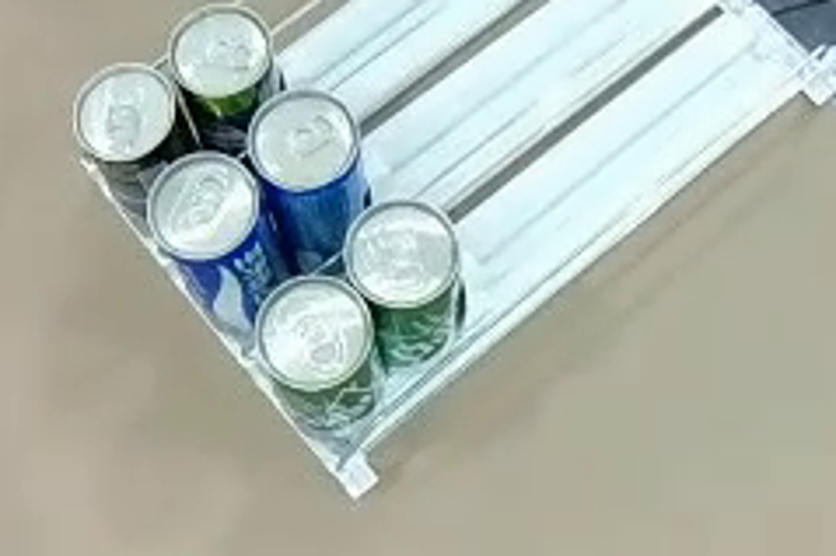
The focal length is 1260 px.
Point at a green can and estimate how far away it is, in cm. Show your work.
Position in the image: (400, 257)
Endpoints: (363, 292), (458, 269)
Size in pixels = √((458 - 363)² + (292 - 269)²) = 98 px
Physical size ≈ 4.3 cm
Distance = focal length · physical size / size in pixels = 1260 · 4.3 / 98 = 55.3 cm
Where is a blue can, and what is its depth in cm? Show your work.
Position in the image: (306, 159)
Endpoints: (268, 195), (358, 157)
Size in pixels = √((358 - 268)² + (195 - 157)²) = 98 px
Physical size ≈ 4.5 cm
Distance = focal length · physical size / size in pixels = 1260 · 4.5 / 98 = 57.9 cm
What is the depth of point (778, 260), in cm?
72.0
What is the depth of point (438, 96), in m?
0.725
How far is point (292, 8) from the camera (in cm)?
74.0
